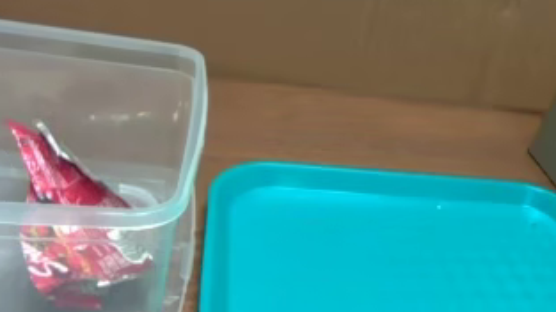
Query: Does point (306,124) appear closer to the camera than point (43,300) in this picture?
A) Yes B) No
Result: B)
Query: Of the packet at (77,254) and point (176,265), which lies nearer to the camera?
A) point (176,265) B) the packet at (77,254)
Result: B)
Query: which one closer to camera, point (102,38) or point (507,220)?
A) point (507,220) B) point (102,38)
Result: B)
Query: How far from the camera would you say point (16,57) is?
A) 55.3 cm B) 37.7 cm
Result: B)
Query: Does point (256,80) lie beyond 50 cm of the camera?
A) No B) Yes
Result: B)
Query: how far is it point (306,124) to the packet at (77,254)
A) 14.5 cm B) 33.7 cm C) 22.1 cm D) 51.4 cm
Result: B)
Query: Measure the straight-line distance from point (176,265) to point (256,80).
A) 15.7 cm B) 31.4 cm
Result: B)
Query: I want to know how far point (43,300) is from point (16,57).
A) 10.2 cm B) 18.0 cm C) 5.8 cm D) 3.3 cm
Result: B)
